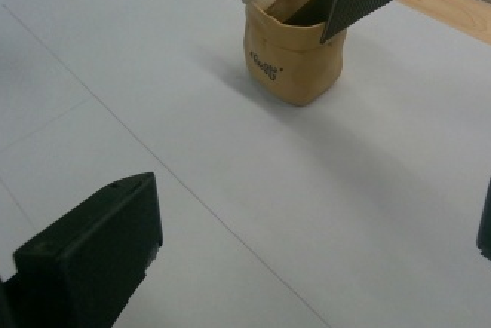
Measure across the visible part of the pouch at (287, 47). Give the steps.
Physical size ~ 8.0 cm
Edge pixels: (244, 47), (341, 47)
Size in the image = 341 - 244 = 97 px
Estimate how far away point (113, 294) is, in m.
0.07
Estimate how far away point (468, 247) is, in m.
0.21
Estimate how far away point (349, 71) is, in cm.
29.8
